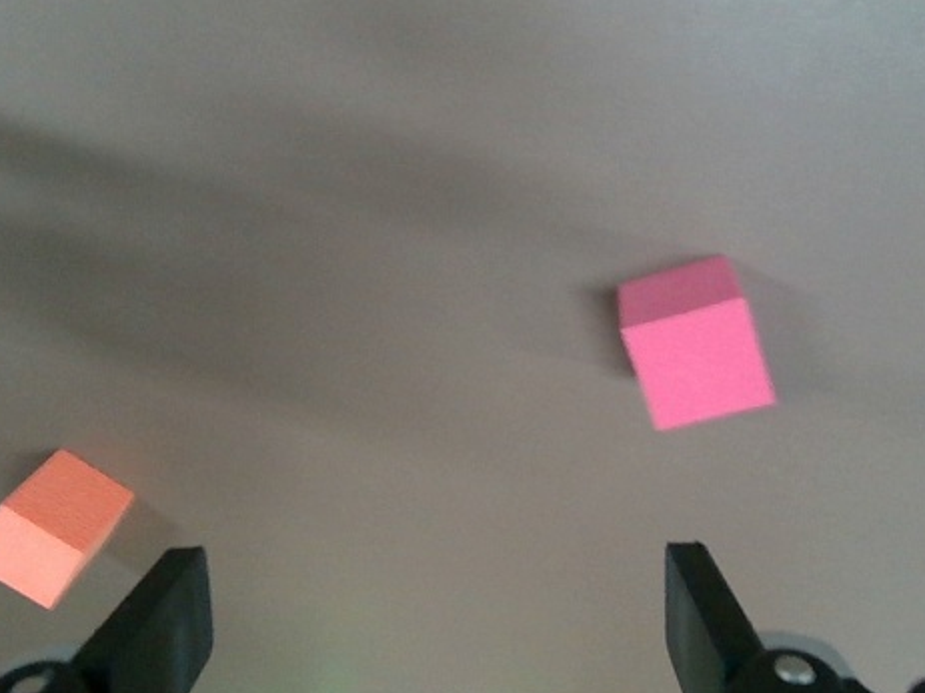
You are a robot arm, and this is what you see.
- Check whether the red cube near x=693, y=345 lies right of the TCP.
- Yes
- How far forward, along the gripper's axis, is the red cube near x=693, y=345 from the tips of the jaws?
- About 20.9 centimetres
